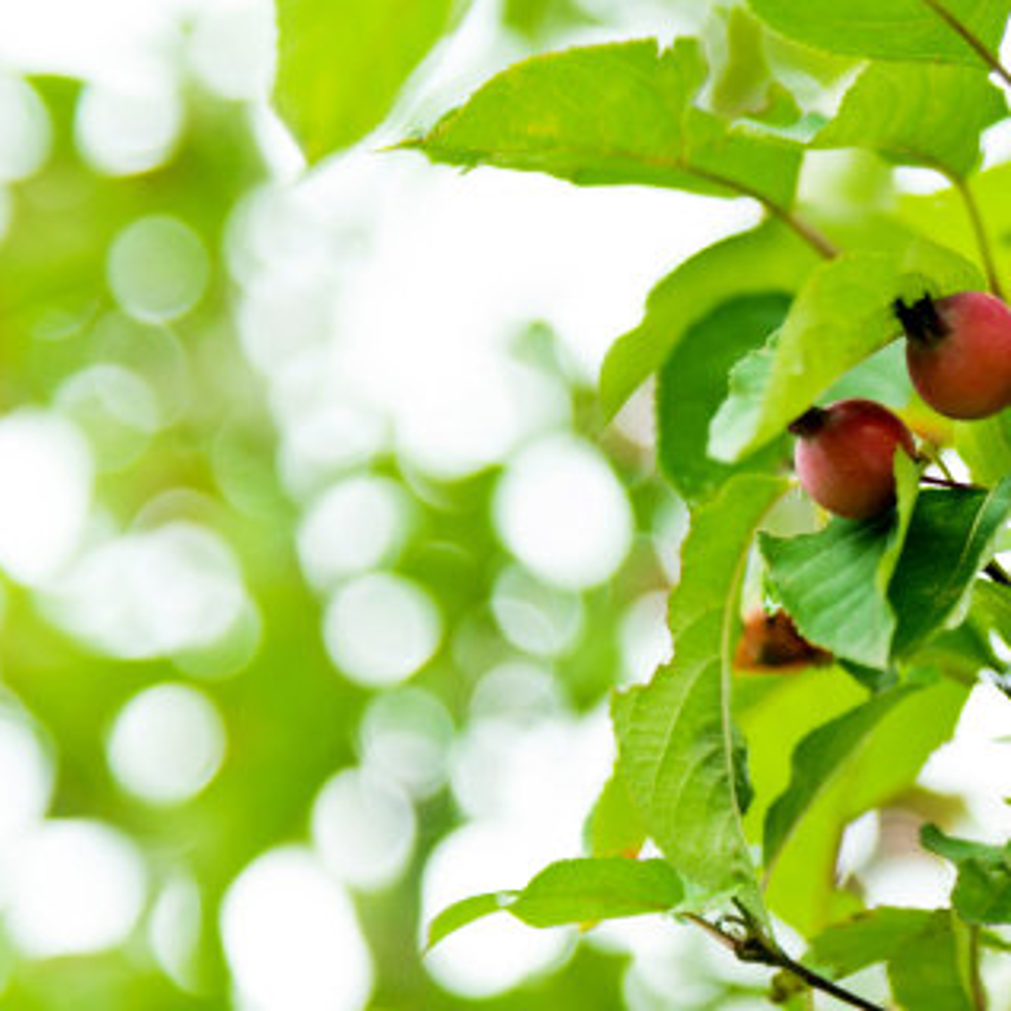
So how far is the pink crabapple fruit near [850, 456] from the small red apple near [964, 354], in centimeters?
2.5 cm.
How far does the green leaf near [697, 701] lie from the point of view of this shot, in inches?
17.6 in.
